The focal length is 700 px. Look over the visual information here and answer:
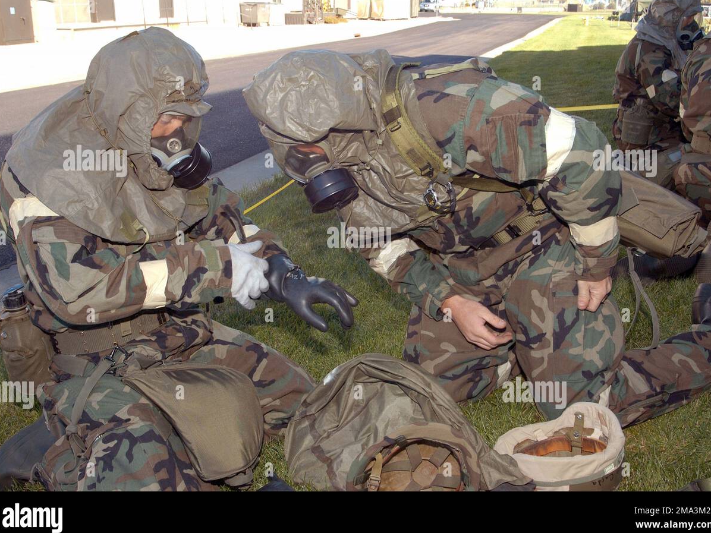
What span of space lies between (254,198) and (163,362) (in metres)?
4.27

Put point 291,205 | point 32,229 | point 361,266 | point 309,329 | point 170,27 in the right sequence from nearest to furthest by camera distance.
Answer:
1. point 32,229
2. point 309,329
3. point 361,266
4. point 291,205
5. point 170,27

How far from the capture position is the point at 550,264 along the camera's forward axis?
344cm

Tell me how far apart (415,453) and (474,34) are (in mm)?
35024

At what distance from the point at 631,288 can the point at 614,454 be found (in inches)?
91.7

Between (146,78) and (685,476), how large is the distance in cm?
287

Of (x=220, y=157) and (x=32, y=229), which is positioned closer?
(x=32, y=229)

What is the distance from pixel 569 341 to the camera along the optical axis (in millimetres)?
3362

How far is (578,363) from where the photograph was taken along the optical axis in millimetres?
3346

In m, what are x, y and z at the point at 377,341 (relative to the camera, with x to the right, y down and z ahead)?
(0.14, 0.47, 4.35)

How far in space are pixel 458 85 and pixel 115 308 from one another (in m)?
1.69

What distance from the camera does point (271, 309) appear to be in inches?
181

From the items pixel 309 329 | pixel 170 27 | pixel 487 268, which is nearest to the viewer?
pixel 487 268

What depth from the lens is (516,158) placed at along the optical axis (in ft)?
9.39

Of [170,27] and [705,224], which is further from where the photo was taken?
[170,27]

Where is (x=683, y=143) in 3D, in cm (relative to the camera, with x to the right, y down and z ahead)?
(331, -124, 703)

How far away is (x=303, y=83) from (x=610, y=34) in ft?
108

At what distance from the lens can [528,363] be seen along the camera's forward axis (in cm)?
353

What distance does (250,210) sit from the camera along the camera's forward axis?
22.3ft

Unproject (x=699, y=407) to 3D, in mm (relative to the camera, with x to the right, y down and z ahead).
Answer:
(1750, 717, 3538)

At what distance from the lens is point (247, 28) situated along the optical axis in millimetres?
39157

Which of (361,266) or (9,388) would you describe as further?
(361,266)
